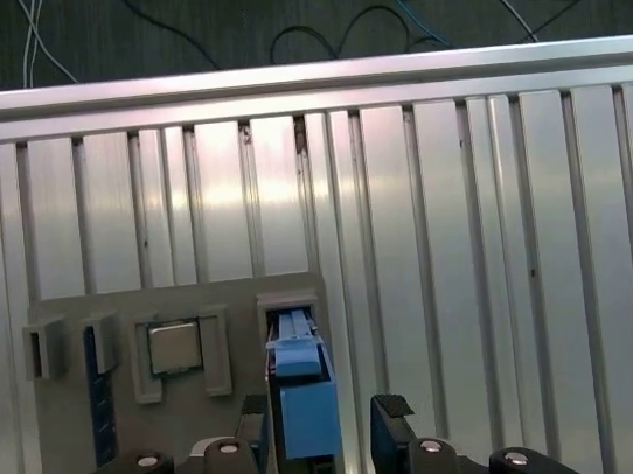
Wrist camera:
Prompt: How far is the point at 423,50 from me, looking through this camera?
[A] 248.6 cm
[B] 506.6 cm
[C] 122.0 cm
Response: C

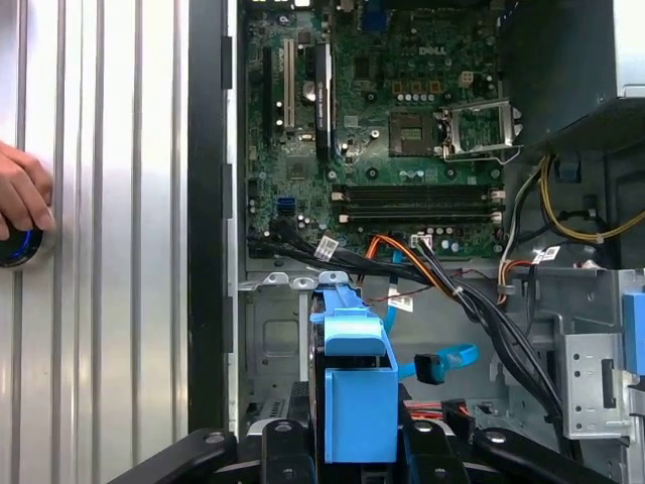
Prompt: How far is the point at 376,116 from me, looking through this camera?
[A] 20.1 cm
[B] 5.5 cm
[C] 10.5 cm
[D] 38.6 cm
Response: D

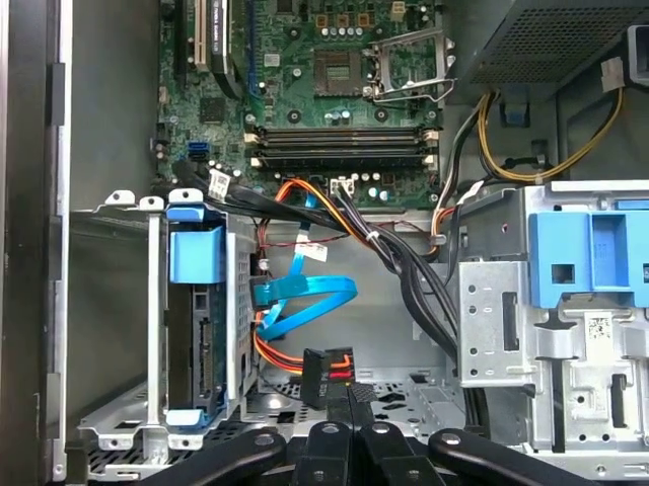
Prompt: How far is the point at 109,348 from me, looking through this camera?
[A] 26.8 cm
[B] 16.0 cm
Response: A

